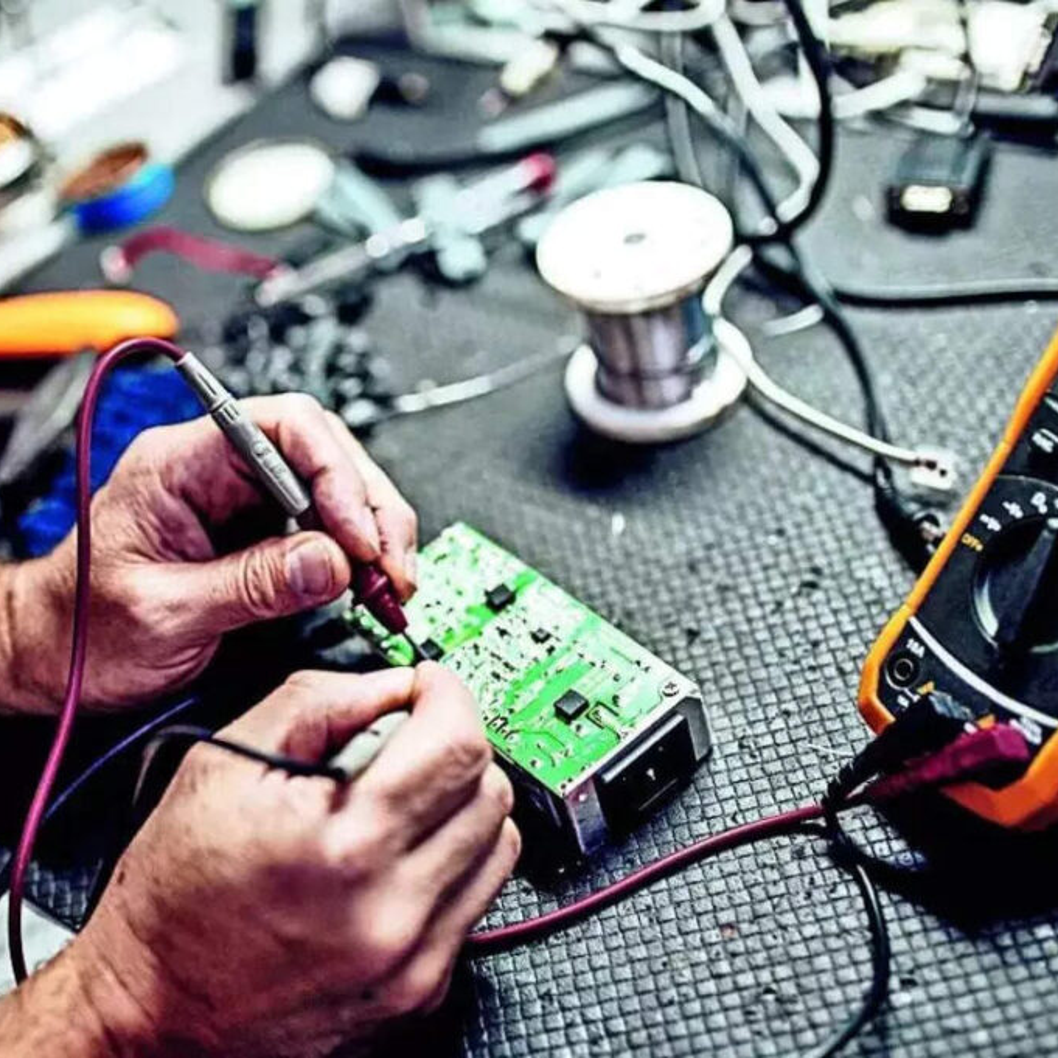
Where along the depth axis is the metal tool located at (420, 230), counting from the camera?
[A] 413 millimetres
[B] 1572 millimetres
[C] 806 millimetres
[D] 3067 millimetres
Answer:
C
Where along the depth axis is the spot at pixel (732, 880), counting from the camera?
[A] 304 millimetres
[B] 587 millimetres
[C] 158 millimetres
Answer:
B
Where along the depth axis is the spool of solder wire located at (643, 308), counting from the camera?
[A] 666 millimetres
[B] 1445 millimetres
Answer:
A
